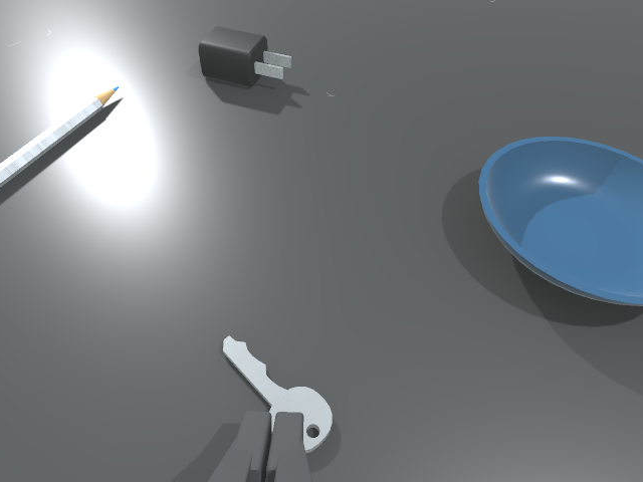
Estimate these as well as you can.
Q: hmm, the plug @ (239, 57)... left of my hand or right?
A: Left!
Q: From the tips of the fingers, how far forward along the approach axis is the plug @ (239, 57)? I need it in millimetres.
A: 129 millimetres more.
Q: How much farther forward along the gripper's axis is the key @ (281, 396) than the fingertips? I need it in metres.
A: That'd be 0.014 metres.
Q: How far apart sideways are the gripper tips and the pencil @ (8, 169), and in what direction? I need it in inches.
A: It comes to 4.8 inches left.
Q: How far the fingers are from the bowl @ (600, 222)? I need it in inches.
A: approx 6.3 inches
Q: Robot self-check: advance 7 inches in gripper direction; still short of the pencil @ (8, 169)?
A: No
